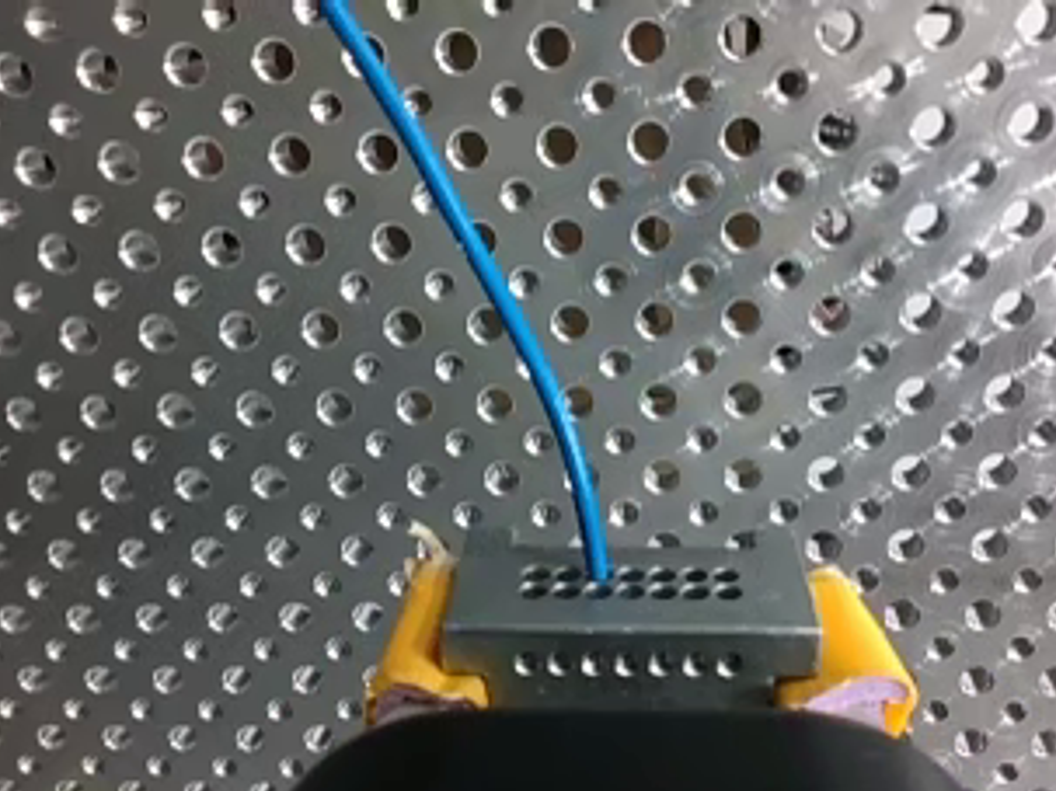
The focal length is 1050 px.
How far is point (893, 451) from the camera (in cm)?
25.2
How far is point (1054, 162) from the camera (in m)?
0.224
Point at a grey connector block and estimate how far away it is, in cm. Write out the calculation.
Position in the image: (677, 635)
Edge pixels: (447, 618), (813, 618)
Apparent size = 813 - 447 = 366 px
Actual size ~ 4.4 cm
Distance from the camera = focal length * actual size / apparent size = 1050 * 4.4 / 366 = 12.6 cm
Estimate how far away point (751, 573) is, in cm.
13.4
